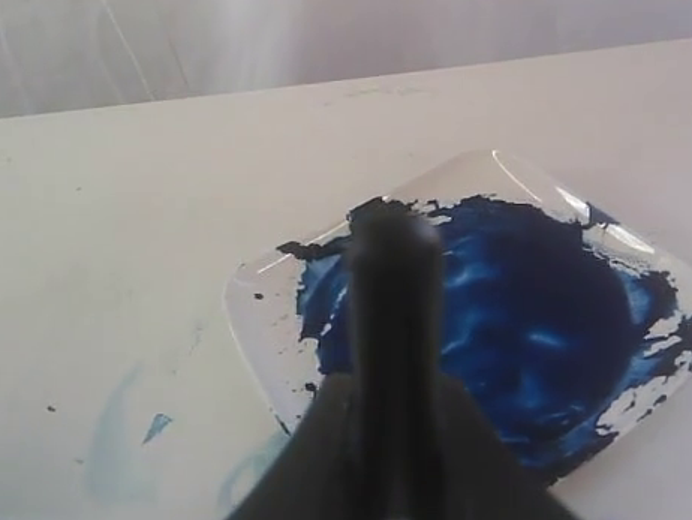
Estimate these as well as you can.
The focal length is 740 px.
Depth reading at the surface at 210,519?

390 mm

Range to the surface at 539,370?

403 mm

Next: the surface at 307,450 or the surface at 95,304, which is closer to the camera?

the surface at 307,450

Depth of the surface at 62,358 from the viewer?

502 mm

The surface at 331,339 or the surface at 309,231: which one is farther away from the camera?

the surface at 309,231

